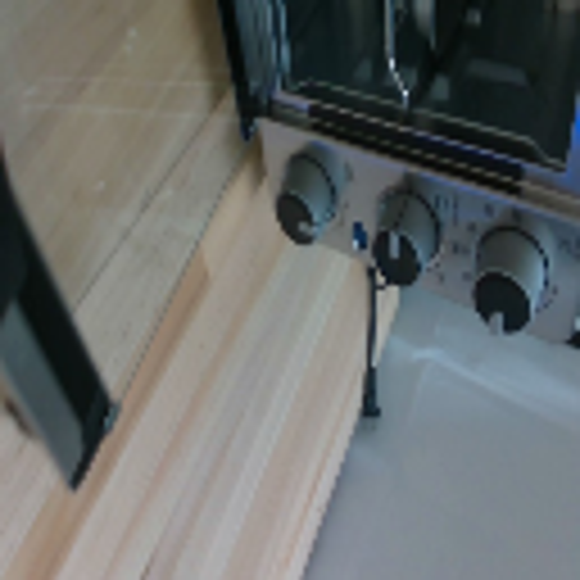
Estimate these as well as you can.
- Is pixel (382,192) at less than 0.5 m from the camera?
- Yes
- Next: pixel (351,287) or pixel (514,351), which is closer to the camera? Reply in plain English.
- I'd say pixel (351,287).
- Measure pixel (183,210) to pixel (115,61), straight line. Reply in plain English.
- About 0.082 m.
